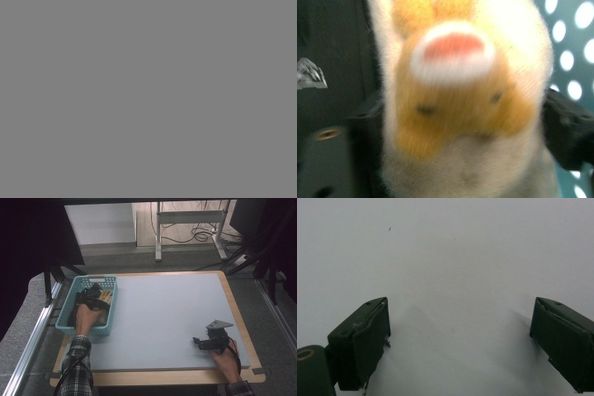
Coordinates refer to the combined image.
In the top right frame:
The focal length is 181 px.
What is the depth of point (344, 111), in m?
0.082
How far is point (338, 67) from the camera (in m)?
0.090
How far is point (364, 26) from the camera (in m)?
0.096
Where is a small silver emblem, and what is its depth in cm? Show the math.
Location: (306, 74)
Edges: (305, 57), (306, 87)
Span in pixels = √((306 − 305)² + (87 − 57)²) = 30 px
Physical span ≈ 1.4 cm
Depth = focal length × physical span / span in pixels = 181 × 1.4 / 30 = 8.4 cm
